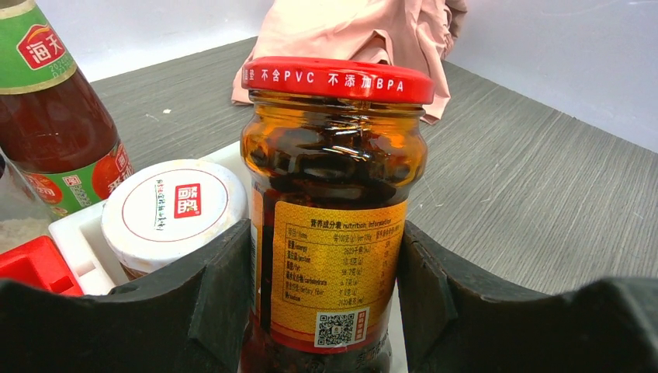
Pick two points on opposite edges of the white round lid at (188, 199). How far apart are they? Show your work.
True size ≈ 5.9 cm
Opposite edges: (107, 242), (234, 175)
Size in the image = √((234 - 107)² + (242 - 175)²) = 144 px
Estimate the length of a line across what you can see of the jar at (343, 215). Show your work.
True size ≈ 5.0 cm
Opposite edges: (251, 214), (404, 217)
Size in the image = √((404 - 251)² + (217 - 214)²) = 153 px
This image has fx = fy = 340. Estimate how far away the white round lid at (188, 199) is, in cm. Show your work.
Distance from the camera = focal length · true size / size in the image = 340 · 5.9 / 144 = 13.9 cm
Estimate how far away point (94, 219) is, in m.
0.160
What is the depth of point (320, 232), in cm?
9.7
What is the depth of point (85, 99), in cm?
17.2
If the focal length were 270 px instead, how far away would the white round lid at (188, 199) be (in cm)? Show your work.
Distance from the camera = focal length · true size / size in the image = 270 · 5.9 / 144 = 11.1 cm
